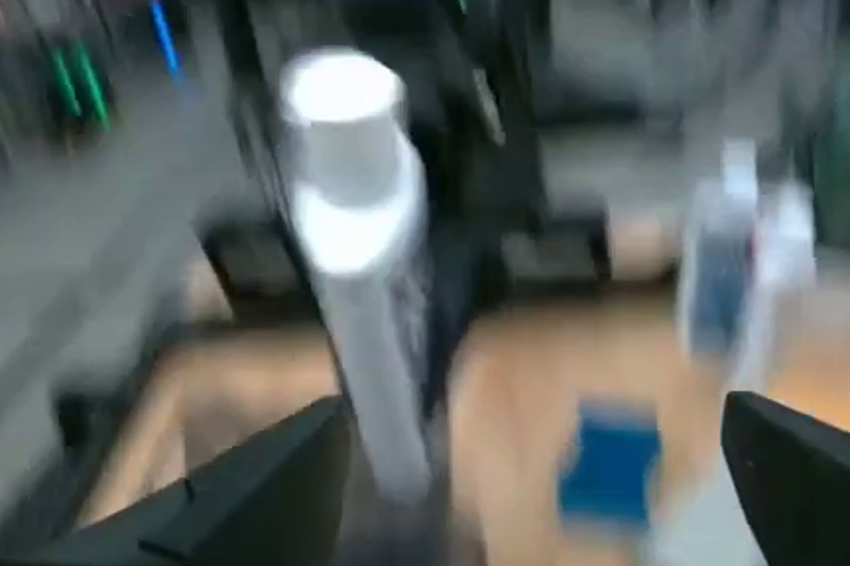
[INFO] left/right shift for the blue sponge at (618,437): right 0.101 meters
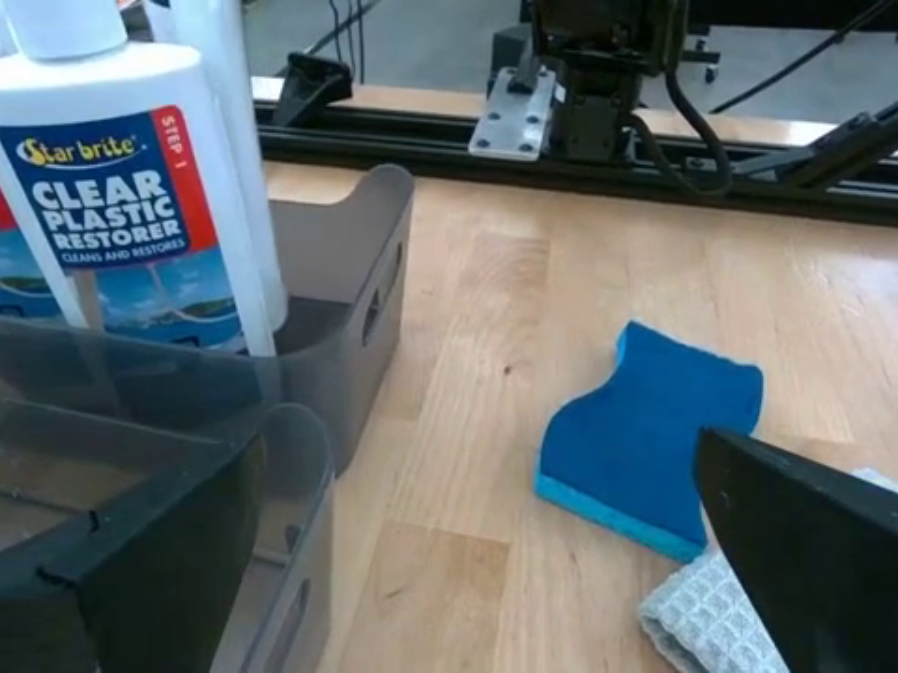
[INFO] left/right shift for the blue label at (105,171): left 0.101 meters
